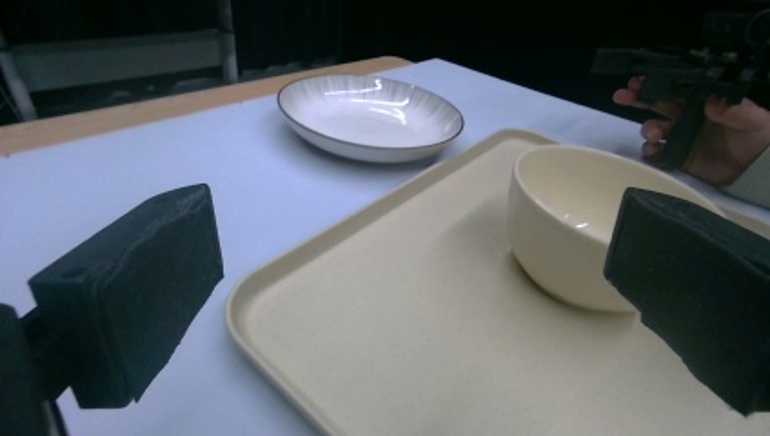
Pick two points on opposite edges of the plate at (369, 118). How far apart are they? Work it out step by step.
Physical span ≈ 17.3 cm
Opposite edges: (278, 105), (460, 131)
Span in the image = √((460 - 278)² + (131 - 105)²) = 184 px
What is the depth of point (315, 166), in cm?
34.1
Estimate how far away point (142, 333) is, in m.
0.061
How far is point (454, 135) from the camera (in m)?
0.361
